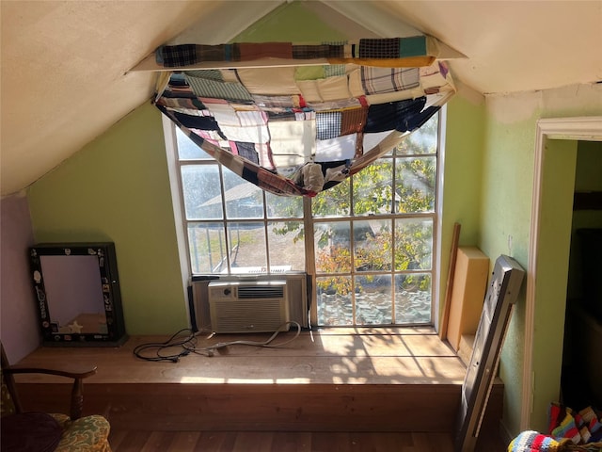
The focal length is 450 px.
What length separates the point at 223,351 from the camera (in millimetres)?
2871

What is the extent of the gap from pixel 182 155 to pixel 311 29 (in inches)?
44.9

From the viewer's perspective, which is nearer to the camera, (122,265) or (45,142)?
(45,142)

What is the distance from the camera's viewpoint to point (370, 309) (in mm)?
3129

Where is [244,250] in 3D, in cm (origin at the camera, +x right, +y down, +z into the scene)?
(-39, 17, 308)

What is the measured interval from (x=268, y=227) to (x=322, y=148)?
2.41ft

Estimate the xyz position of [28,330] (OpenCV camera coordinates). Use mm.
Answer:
(-1794, 691, 2932)

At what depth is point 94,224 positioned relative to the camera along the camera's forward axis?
9.69ft

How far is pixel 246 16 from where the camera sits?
8.05 feet

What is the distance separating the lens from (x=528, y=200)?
2.10m

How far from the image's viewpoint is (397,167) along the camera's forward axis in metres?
2.88

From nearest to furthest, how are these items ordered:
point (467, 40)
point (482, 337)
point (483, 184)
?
point (467, 40) < point (482, 337) < point (483, 184)

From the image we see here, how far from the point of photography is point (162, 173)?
2.86 meters

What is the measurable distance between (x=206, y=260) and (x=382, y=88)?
5.42 feet

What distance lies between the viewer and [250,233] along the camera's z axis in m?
3.05

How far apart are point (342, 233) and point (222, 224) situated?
82 cm

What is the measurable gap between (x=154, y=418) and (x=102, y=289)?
35.0 inches

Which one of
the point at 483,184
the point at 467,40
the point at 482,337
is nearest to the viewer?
the point at 467,40

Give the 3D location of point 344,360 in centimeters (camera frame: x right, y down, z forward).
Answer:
(27, 82, 272)

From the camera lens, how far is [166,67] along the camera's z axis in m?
2.01

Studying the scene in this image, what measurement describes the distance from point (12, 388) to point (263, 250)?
159 centimetres

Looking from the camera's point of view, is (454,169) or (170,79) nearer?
(170,79)

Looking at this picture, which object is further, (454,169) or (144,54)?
(454,169)
